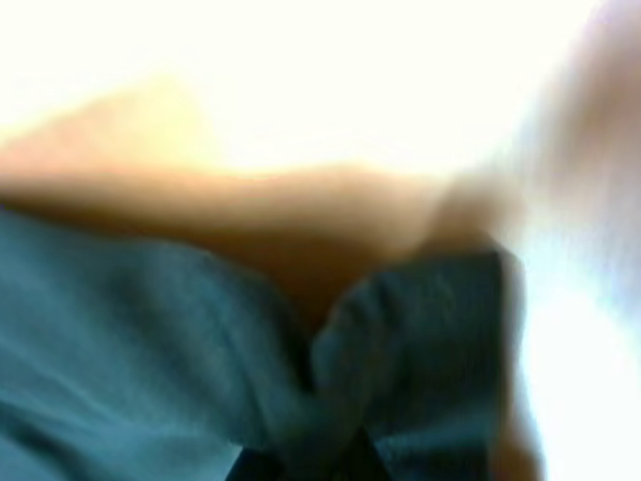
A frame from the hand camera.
What's the distance from my viewpoint to the point at x=346, y=151? Measure in centimetres.
13.4
depth from camera for the point at x=315, y=210
Measure in centimetres.
14.3
Does the point at x=470, y=332 lie farther from the camera than the point at x=22, y=167?
Nope.
Is the point at x=581, y=143 farther from the camera than the point at x=203, y=232?
Nope.
If I'm looking through this camera, how far away is the point at x=504, y=122? Measure in centimetres.
11.8
